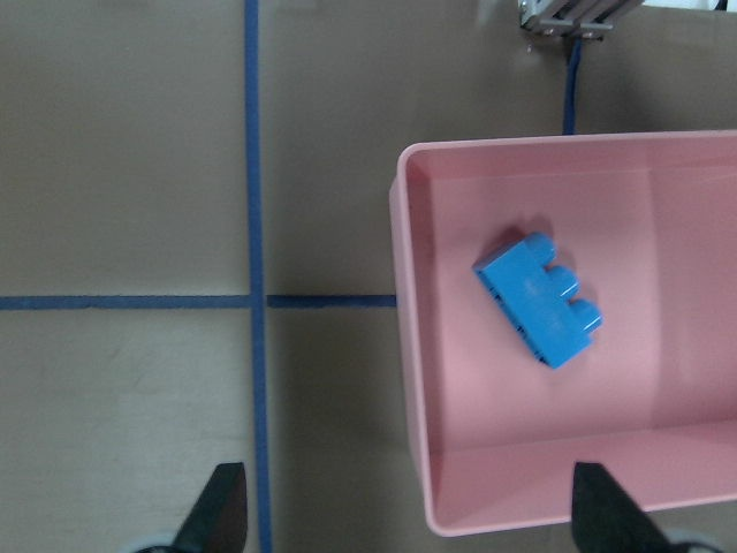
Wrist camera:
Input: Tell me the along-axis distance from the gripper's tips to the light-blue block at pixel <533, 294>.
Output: The light-blue block at pixel <533, 294>: 238 mm.
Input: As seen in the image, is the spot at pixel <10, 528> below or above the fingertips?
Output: In the image, the spot at pixel <10, 528> is below the fingertips.
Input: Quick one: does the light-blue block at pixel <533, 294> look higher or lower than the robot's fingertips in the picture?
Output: The light-blue block at pixel <533, 294> is higher in the picture.
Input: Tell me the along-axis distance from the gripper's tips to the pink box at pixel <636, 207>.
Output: The pink box at pixel <636, 207>: 286 mm.
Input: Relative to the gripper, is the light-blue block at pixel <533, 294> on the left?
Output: No.
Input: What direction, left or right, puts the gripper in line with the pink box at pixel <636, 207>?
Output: Hmm, right.
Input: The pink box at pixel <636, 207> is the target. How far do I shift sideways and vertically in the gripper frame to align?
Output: You'd move 200 mm to the right and 83 mm up.
